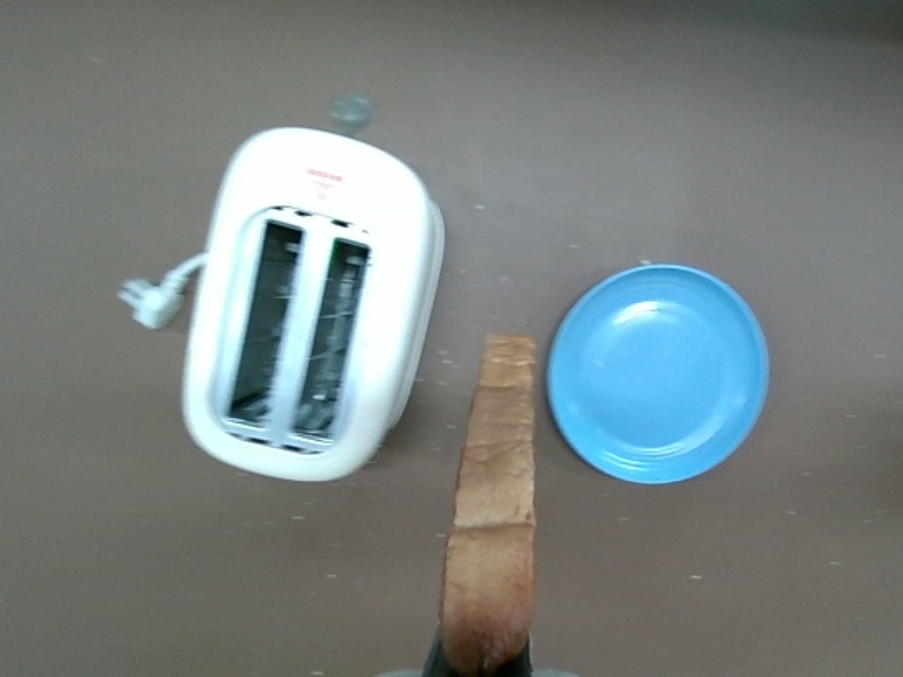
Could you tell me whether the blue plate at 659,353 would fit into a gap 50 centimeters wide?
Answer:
Yes
